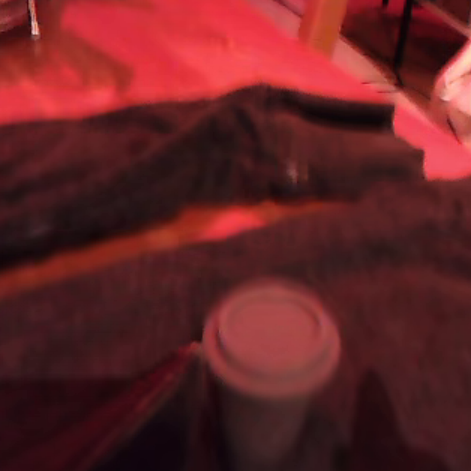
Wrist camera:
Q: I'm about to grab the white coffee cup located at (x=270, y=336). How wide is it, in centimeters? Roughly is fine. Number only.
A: 3
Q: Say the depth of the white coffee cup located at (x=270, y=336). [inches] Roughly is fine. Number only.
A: 7
